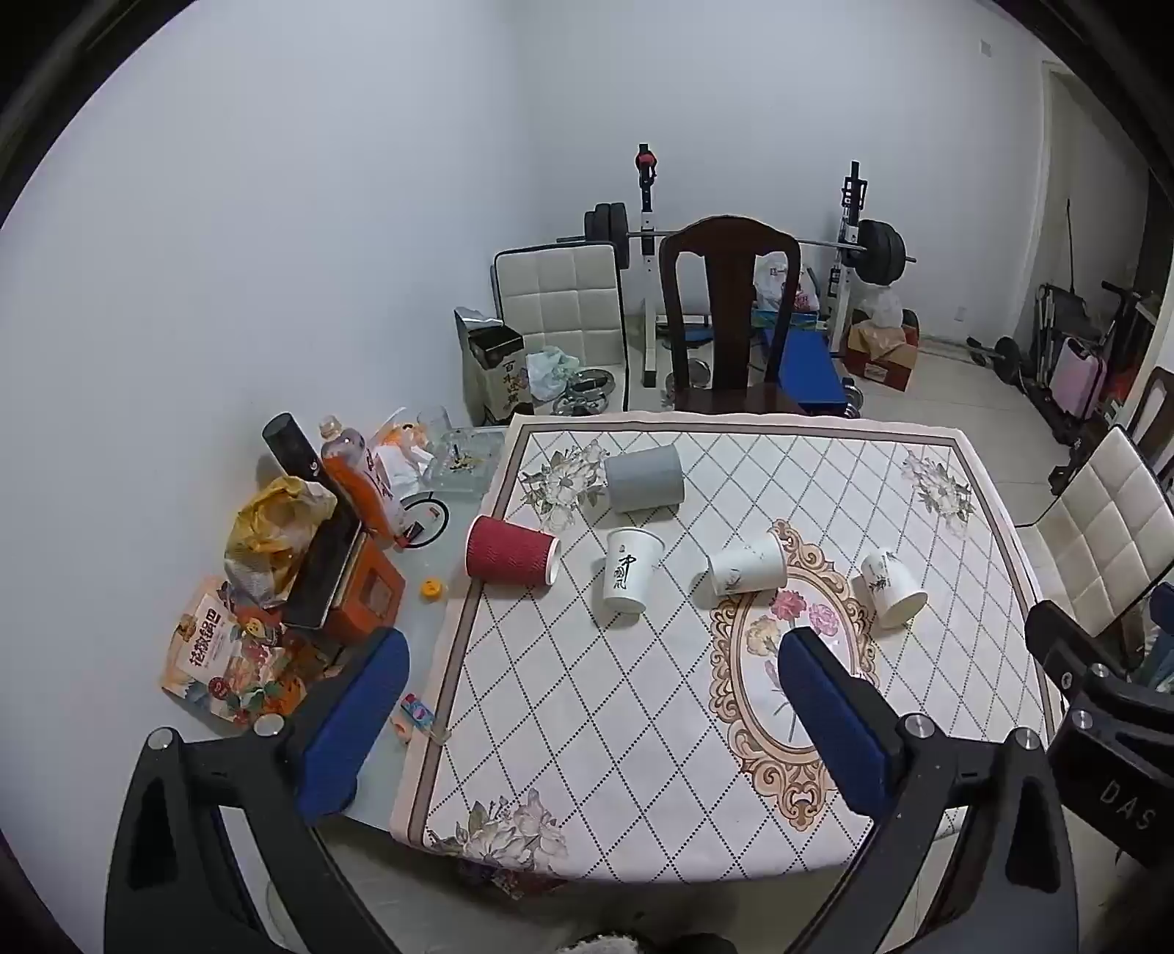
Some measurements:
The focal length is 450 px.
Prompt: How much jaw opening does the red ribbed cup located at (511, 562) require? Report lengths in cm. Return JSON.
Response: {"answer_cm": 7.7}

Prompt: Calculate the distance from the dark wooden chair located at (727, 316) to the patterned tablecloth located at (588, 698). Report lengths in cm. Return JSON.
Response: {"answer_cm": 111.1}

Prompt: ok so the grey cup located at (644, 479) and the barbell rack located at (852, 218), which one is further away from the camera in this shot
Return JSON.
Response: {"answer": "barbell rack"}

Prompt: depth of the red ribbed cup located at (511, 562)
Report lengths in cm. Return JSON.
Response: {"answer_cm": 54.0}

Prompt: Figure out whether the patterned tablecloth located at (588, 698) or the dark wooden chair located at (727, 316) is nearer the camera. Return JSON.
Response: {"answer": "patterned tablecloth"}

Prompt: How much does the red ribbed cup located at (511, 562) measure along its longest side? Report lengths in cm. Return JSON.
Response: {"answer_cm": 11.5}

